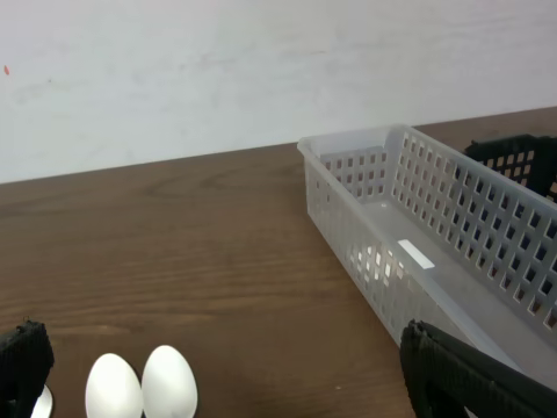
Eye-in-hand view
Prompt: What is the fingertip distance to the black container at pixel [544, 161] (mm)? Reply in plain English.
Response: That's about 442 mm.

Prompt: Please report the left/right offset of the white basket at pixel [462, 253] from the gripper. Report lengths in mm. Reply in plain English.
Response: Maybe 220 mm right.

Prompt: With 500 mm more along my pointing direction, would I still be short of the white basket at pixel [462, 253]? Yes or no?
Response: No.

